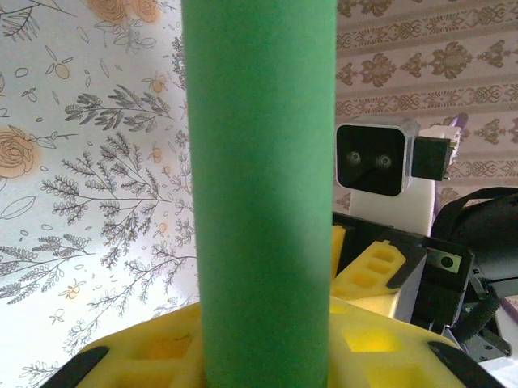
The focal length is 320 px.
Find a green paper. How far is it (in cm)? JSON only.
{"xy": [260, 56], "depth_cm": 4.4}
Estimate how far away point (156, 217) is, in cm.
28.8
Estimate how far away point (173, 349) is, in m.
0.072
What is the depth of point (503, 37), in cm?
56.0
